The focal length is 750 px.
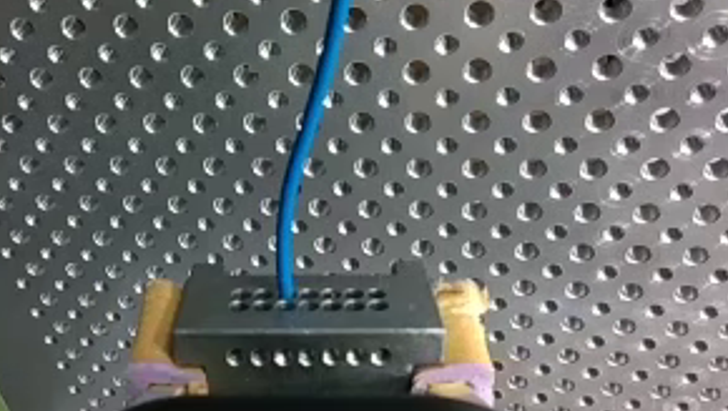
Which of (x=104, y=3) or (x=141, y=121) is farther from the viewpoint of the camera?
(x=141, y=121)

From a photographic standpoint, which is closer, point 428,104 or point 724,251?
point 428,104

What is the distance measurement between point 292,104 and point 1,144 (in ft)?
0.420

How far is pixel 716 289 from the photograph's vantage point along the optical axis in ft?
0.998

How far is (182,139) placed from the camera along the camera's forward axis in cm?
28.9

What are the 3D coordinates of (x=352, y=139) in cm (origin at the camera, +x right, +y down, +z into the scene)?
(-0.4, -2.4, 27.8)

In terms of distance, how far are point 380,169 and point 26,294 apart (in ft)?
0.630

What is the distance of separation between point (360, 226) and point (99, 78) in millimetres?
116

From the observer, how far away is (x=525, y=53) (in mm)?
250

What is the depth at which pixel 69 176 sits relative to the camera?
12.01 inches

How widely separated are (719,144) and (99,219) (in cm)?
24.0

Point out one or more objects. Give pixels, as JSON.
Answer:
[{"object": "connector", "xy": [307, 334]}]

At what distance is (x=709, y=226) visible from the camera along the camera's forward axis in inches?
11.24

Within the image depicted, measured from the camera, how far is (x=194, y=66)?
0.267 m

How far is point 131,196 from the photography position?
308 mm

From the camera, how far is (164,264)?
331mm

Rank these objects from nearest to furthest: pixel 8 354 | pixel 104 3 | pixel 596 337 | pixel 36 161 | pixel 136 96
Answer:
pixel 104 3 → pixel 136 96 → pixel 36 161 → pixel 596 337 → pixel 8 354

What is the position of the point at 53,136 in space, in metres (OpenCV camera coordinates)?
(-0.123, -0.027, 0.292)
